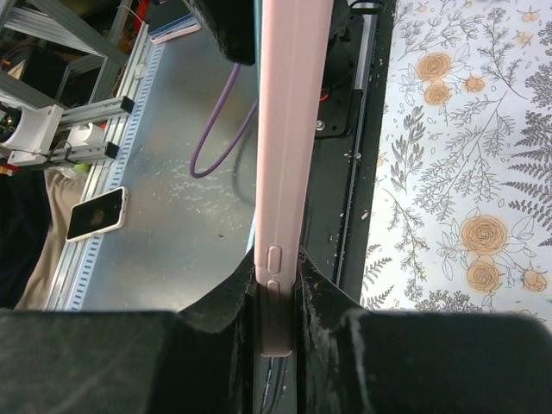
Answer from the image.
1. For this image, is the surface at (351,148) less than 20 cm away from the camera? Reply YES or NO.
NO
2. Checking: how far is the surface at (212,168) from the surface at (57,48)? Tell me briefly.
Approximately 263.0 cm.
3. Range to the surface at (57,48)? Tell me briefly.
Roughly 239.8 cm.
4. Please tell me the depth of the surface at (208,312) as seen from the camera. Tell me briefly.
Roughly 7.7 cm from the viewpoint.
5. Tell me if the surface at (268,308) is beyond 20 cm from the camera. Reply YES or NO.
NO
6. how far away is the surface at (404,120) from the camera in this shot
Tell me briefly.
Maybe 40.7 cm.
